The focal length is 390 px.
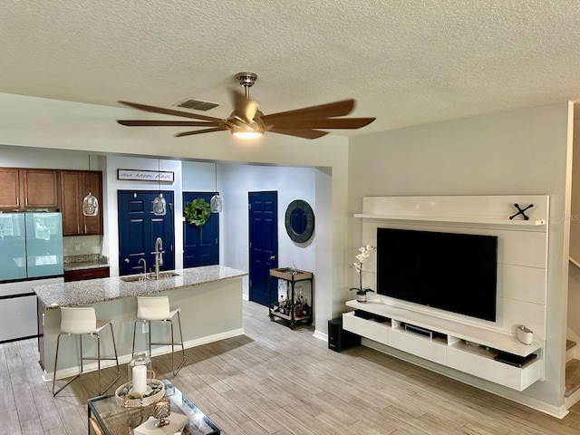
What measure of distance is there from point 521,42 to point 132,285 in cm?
431

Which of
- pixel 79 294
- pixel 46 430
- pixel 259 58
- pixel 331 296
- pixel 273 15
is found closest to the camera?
pixel 273 15

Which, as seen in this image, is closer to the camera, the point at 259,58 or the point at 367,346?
the point at 259,58

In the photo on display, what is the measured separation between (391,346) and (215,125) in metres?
3.24

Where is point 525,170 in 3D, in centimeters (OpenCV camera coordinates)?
(209, -42, 351)

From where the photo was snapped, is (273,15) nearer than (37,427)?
Yes

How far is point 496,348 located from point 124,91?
11.9ft

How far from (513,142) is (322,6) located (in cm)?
270

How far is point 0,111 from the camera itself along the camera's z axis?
295 cm

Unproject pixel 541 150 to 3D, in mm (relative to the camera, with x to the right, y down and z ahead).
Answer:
(2169, -574, 3398)

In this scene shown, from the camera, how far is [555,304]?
10.9 feet

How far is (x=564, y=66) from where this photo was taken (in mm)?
2418

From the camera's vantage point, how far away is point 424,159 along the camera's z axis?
4.27 metres

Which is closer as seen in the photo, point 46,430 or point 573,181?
point 46,430

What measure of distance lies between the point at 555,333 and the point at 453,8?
295 cm

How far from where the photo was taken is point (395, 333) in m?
4.16

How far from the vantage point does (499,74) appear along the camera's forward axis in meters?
2.57

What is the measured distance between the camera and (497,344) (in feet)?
11.1

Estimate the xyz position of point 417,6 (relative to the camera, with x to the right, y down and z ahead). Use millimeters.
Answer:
(536, -888, 1660)

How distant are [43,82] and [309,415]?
3.30 metres

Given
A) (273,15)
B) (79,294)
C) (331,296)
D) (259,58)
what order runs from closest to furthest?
(273,15)
(259,58)
(79,294)
(331,296)

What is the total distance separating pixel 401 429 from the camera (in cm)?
320

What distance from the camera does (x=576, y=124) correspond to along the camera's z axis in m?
4.16
